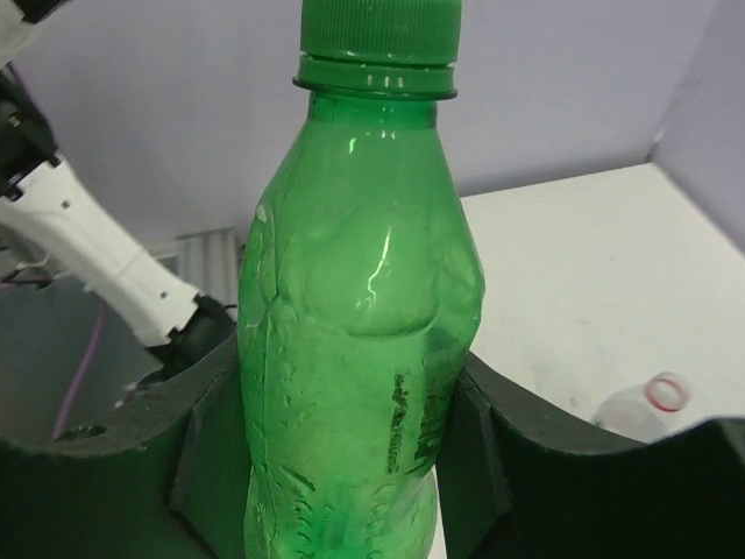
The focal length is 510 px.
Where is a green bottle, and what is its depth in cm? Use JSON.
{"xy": [363, 284], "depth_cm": 9.4}
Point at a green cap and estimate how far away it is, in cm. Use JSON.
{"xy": [377, 43], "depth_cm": 8.6}
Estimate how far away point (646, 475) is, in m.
0.043
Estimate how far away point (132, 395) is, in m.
0.633
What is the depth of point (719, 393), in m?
0.597
